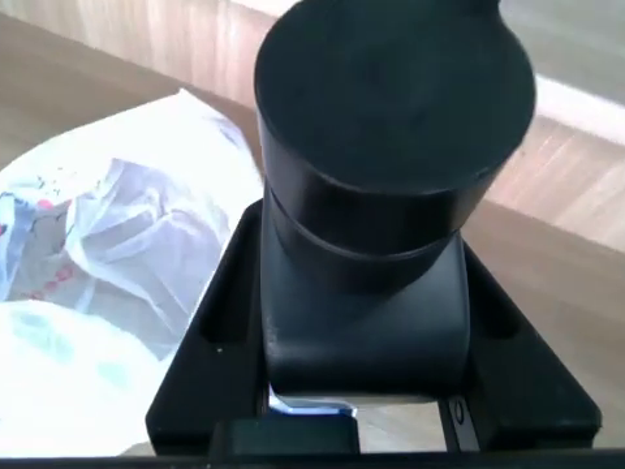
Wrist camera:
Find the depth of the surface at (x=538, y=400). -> ~7.1cm
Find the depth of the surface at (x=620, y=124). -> ~30.4cm
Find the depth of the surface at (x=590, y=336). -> ~52.6cm
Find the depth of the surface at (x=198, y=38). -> ~52.6cm
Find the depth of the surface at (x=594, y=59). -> ~32.6cm
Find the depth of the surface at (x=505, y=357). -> ~7.8cm
